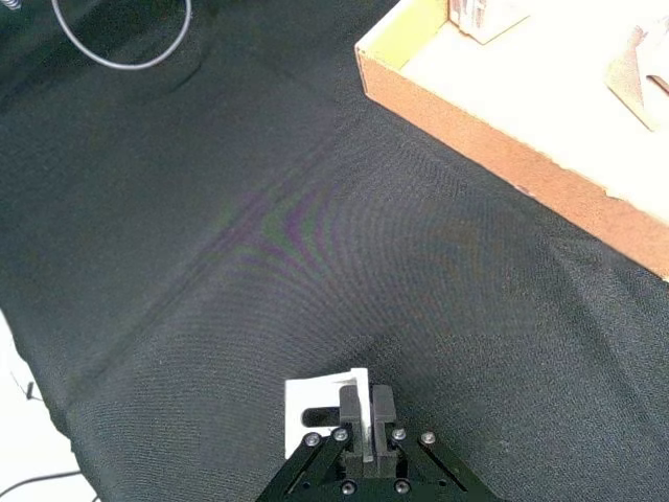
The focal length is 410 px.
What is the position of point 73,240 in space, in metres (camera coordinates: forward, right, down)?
(0.277, -0.176, -0.008)

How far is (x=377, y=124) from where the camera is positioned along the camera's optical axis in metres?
0.260

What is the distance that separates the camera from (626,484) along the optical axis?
0.560 feet

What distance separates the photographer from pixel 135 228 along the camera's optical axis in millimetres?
270

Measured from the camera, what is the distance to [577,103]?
0.236 meters

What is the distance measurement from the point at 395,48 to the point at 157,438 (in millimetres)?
263

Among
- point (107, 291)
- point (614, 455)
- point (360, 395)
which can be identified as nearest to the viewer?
point (360, 395)

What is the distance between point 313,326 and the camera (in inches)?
8.74

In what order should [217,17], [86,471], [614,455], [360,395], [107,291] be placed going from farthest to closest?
1. [217,17]
2. [107,291]
3. [86,471]
4. [614,455]
5. [360,395]

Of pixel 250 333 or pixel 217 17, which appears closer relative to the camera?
pixel 250 333

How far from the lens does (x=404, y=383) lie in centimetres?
20.2

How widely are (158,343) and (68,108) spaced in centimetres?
21.8

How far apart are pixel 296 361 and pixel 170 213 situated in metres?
0.130

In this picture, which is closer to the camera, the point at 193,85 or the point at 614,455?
the point at 614,455

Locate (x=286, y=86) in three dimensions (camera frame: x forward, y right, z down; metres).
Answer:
(0.288, -0.033, -0.116)

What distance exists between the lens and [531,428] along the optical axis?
0.606 ft

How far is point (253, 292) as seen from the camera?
23.6 cm

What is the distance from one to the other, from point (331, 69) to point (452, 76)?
82 mm

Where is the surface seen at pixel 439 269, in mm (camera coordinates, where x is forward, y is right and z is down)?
(219, 56, 9)

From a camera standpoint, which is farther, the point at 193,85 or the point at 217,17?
the point at 217,17

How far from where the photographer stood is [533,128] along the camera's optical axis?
0.772 ft

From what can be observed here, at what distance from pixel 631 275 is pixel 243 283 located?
20.2cm

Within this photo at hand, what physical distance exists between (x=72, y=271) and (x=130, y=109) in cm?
13.0
